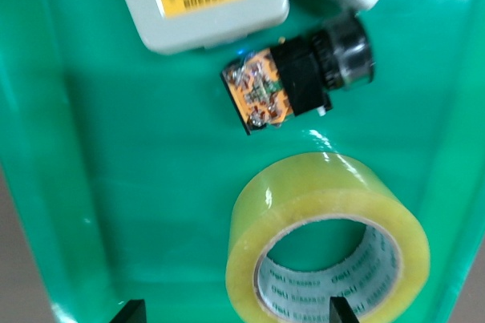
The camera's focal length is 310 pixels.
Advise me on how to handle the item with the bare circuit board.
Hold it by its black housing and avoid touching the exposed electronics.

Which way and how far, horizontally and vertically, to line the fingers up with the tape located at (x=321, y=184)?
right 4.1 centimeters / up 6.4 centimeters

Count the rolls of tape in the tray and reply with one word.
One

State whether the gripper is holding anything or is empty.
Empty, with jaws apart

